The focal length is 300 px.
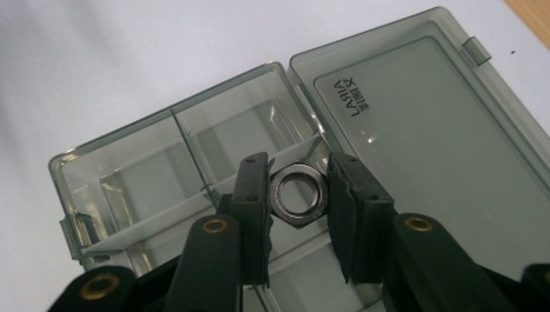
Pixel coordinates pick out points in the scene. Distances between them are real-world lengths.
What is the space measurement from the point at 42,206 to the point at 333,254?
0.180m

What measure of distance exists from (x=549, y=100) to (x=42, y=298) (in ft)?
1.156

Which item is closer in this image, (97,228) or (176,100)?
(97,228)

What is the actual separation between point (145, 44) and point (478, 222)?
253mm

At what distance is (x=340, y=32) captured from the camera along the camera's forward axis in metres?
0.224

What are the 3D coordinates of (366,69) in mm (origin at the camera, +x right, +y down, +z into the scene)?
(63, -59, 206)

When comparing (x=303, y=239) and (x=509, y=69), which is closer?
(x=303, y=239)

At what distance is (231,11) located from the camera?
0.224 meters

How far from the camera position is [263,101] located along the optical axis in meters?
0.204

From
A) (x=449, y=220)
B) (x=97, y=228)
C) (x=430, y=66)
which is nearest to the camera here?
(x=97, y=228)

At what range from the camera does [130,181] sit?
0.186 m

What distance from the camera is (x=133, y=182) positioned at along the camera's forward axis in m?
0.186

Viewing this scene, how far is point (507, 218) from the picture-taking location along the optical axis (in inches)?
7.49

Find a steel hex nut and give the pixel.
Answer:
[297,193]

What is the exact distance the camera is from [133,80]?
20.5cm

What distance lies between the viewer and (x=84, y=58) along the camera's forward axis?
0.208 m

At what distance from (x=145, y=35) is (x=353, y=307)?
227 mm

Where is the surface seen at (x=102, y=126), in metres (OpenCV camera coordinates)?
(-0.113, -0.020, 0.196)
